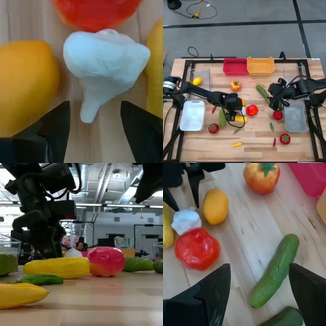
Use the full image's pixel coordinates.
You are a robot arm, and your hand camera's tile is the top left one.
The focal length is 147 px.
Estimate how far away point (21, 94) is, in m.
0.09
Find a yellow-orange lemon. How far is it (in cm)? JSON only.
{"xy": [10, 86], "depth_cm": 8.5}
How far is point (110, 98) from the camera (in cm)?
10.0
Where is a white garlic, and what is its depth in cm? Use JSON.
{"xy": [105, 63], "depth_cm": 7.9}
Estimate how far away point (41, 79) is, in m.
0.09
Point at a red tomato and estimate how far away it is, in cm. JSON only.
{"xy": [93, 11], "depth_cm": 9.1}
